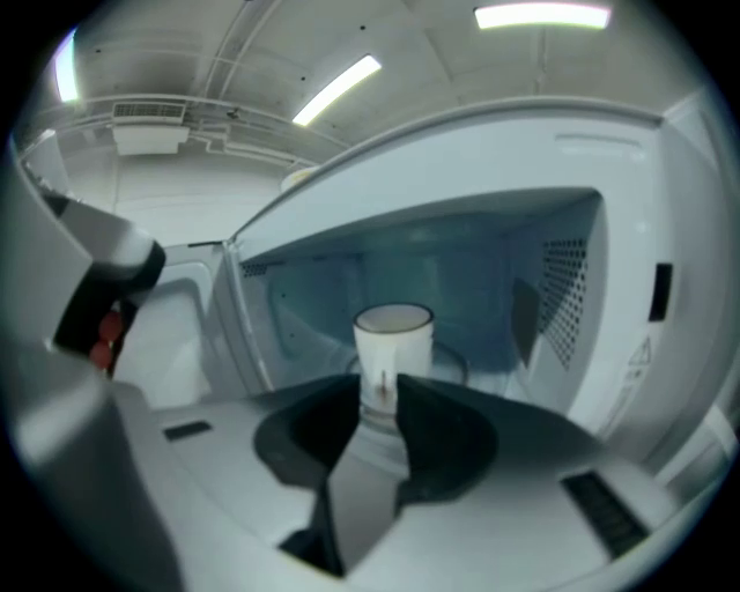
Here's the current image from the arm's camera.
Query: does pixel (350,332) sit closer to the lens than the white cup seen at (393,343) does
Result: No.
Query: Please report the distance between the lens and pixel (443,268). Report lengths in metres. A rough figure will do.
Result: 0.30 metres.
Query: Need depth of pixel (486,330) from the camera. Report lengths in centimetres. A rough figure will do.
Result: 28 centimetres.
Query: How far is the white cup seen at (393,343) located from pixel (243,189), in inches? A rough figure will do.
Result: 137 inches.
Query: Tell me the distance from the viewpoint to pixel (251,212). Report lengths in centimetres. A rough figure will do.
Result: 238 centimetres.
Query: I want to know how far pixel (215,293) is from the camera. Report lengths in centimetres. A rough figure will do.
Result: 15 centimetres.
